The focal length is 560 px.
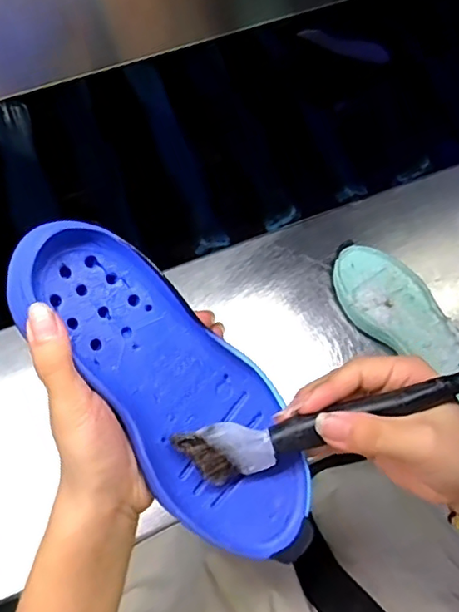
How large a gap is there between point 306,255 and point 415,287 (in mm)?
118

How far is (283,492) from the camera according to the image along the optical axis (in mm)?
325

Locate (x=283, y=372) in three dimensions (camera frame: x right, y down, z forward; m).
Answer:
(0.056, 0.069, 0.592)

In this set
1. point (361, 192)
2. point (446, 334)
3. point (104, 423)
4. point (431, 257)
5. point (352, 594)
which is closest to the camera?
point (104, 423)

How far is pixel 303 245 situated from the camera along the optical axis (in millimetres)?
613

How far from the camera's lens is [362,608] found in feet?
1.268

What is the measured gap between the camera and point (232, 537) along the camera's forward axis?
0.314 metres

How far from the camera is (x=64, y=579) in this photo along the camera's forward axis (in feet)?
0.936

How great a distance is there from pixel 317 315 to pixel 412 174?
259 mm

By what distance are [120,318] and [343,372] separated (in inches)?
4.91

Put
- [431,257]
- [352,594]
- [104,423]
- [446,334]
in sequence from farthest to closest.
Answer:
[431,257], [446,334], [352,594], [104,423]

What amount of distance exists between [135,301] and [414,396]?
0.158m

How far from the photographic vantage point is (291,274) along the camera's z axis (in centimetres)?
60.6

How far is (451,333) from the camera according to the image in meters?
0.552

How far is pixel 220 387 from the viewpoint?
326mm

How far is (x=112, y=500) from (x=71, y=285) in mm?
112

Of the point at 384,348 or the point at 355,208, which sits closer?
the point at 384,348

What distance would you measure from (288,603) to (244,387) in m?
0.169

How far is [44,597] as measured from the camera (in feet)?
0.938

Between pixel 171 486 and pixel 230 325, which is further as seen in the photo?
pixel 230 325

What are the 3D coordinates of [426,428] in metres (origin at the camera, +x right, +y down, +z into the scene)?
(0.100, 0.062, 0.290)

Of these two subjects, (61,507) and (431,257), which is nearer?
(61,507)

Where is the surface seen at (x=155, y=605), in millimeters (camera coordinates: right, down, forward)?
(-58, 233, 459)
